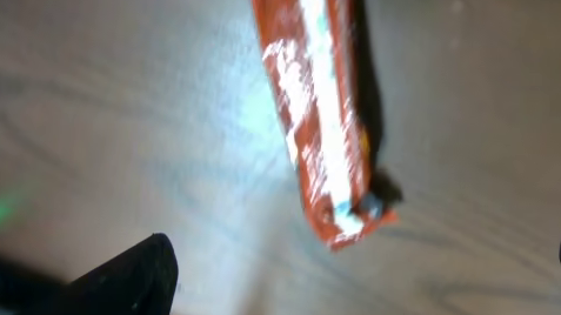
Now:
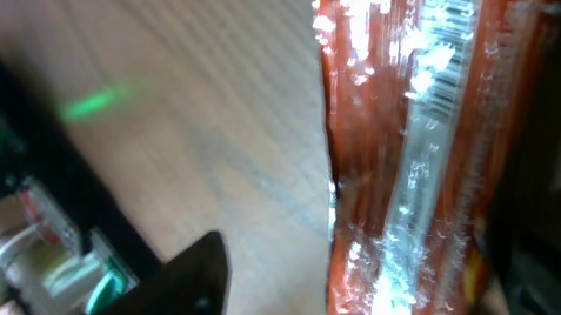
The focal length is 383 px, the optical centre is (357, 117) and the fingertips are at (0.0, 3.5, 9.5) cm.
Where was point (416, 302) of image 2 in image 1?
[349, 168]
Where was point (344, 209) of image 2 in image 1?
[298, 144]
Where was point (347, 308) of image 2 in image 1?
[315, 198]
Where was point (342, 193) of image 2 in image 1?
[294, 135]
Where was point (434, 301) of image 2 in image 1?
[350, 160]
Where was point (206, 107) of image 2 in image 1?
[172, 143]
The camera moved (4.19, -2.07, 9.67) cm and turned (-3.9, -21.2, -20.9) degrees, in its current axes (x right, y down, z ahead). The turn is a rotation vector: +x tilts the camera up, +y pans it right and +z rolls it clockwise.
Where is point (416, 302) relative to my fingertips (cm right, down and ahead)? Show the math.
In image 1: (349, 168)
Lens distortion: small
With the camera's turn undone = (349, 168) rotated by (3.9, 21.2, 20.9) degrees = (478, 164)
Shift in y = 164 - 302 = -138 px
Pixels from centre = 164 - 117 = 47 px
Depth = (focal length * move down - pixels from centre * move ahead) / shift = (383 * (-2.07) - 47 * 9.67) / (-138) = (-792.81 - 454.49) / (-138) = -1247.3 / (-138) = 9.0 cm
Right of the camera = (x - centre x) * depth / focal length = (416 - 357) * 9.0 / 383 = 1.4 cm
Down from the camera = (y - centre y) * depth / focal length = (302 - 117) * 9.0 / 383 = 4.3 cm
Offset = (right, down, depth) - fingertips = (1.4, 4.3, 9.0) - (0.0, 3.5, 9.5) = (1.4, 0.8, -0.5) cm
Would the fingertips close on that exact spot? yes
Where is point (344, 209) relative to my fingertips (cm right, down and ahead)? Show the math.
In image 1: (298, 144)
Lens distortion: small
With the camera's turn undone = (298, 144) rotated by (3.9, 21.2, 20.9) degrees = (437, 121)
Shift in x = 437 - 344 = 93 px
Pixels from centre = 437 - 357 = 80 px
Depth = (focal length * move right - pixels from centre * move ahead) / shift = (383 * 4.19 - 80 * 9.67) / 93 = (1604.77 - 773.6) / 93 = 831.17 / 93 = 8.9 cm
Right of the camera = (x - centre x) * depth / focal length = (344 - 357) * 8.9 / 383 = -0.3 cm
Down from the camera = (y - centre y) * depth / focal length = (209 - 117) * 8.9 / 383 = 2.1 cm
Offset = (right, down, depth) - fingertips = (-0.3, 2.1, 8.9) - (0.0, 3.5, 9.5) = (-0.3, -1.4, -0.6) cm
Would the fingertips close on that exact spot? maybe
